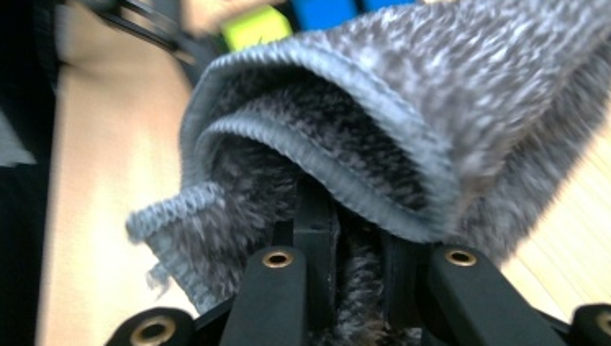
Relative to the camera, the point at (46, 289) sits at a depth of 180 millimeters.
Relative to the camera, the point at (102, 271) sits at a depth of 185 millimeters.
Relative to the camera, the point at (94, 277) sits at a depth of 183 millimeters.
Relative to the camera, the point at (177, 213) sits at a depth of 92 millimeters.
